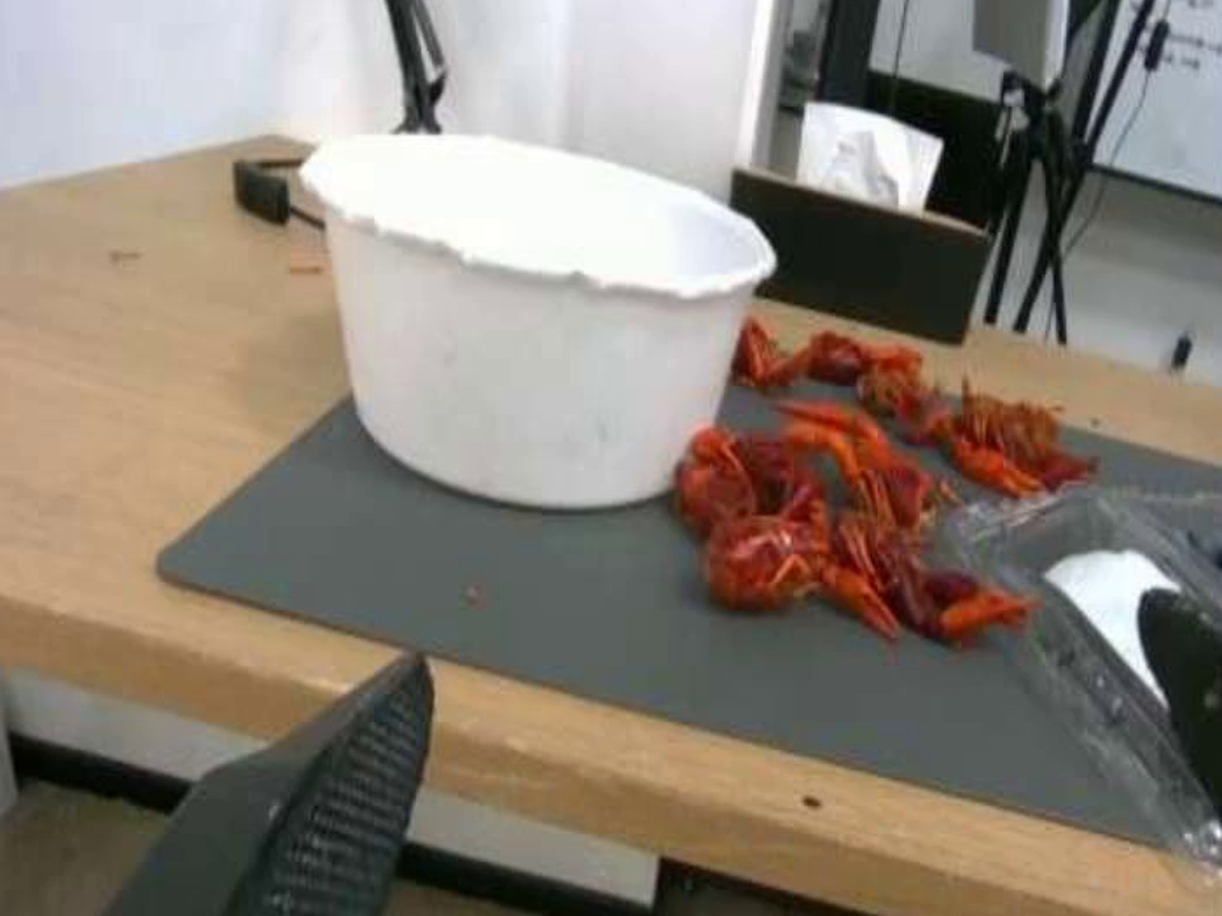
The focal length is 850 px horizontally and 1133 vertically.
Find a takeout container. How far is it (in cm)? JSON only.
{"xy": [544, 303], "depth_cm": 34.1}
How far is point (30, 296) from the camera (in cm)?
47.3
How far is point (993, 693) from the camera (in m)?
0.351
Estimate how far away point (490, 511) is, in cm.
38.4
